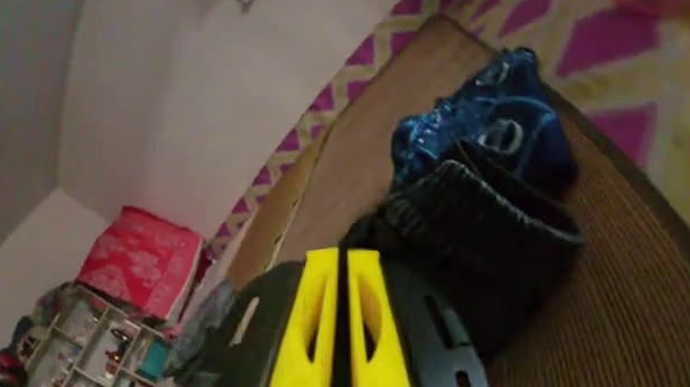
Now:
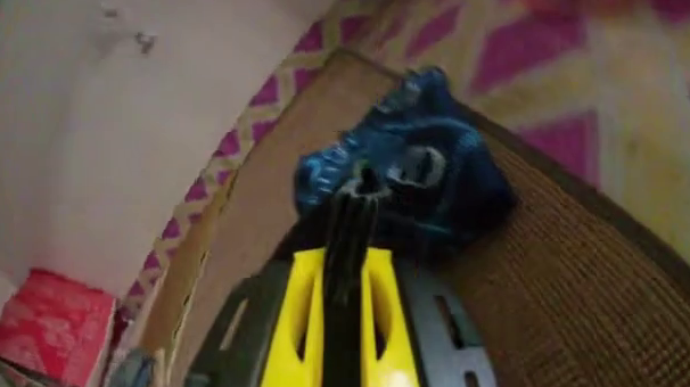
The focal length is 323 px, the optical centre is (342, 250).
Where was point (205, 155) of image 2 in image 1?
[300, 109]
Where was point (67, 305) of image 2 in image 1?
[156, 241]
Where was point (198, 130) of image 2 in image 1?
[295, 85]
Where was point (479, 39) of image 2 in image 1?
[569, 23]
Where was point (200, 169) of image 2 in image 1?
[294, 122]
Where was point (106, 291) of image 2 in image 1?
[194, 231]
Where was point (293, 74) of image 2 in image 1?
[390, 37]
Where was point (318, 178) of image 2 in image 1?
[416, 138]
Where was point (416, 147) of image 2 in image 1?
[501, 119]
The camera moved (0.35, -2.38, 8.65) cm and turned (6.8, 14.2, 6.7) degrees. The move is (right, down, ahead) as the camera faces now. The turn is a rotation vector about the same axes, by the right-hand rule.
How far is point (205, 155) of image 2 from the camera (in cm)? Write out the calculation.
In image 1: (300, 109)
Lens distortion: too large to triangulate
Estimated depth ~ 233.0 cm
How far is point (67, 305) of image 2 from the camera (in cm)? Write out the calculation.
In image 1: (156, 241)
Lens distortion: too large to triangulate
Estimated depth ~ 266.2 cm
